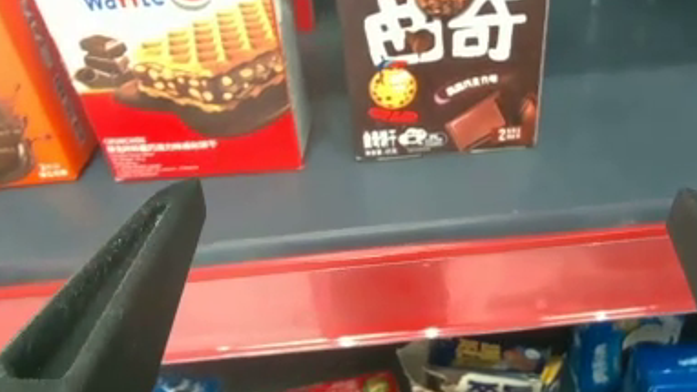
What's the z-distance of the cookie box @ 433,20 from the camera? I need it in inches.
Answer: 10.4in, roughly.
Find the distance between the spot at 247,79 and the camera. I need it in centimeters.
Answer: Somewhere near 27.8cm.
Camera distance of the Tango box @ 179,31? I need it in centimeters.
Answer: The Tango box @ 179,31 sits about 26.8cm away.
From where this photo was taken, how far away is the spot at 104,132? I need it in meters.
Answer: Close to 0.300m.
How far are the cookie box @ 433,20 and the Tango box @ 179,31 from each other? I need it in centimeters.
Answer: The distance is about 10.8cm.
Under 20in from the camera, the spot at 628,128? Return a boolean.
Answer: true
